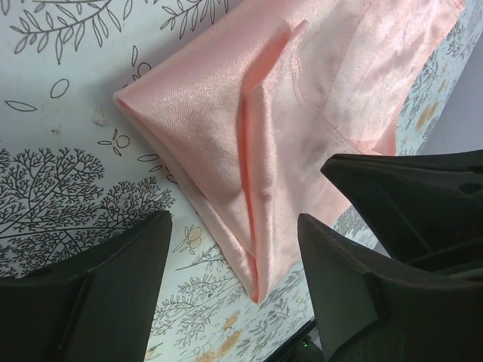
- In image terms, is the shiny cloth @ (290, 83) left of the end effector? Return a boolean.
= false
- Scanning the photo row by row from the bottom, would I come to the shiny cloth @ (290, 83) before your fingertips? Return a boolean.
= false
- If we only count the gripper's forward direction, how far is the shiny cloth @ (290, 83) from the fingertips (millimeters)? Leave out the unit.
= 66
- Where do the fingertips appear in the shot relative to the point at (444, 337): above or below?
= above
